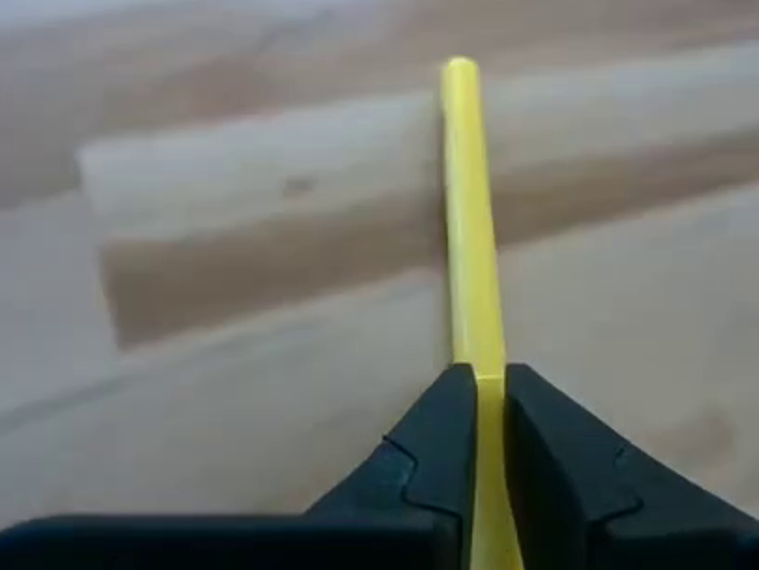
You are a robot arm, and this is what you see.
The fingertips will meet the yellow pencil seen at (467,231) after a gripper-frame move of 0.2 inches left, 1.0 inches up and 0.8 inches forward.
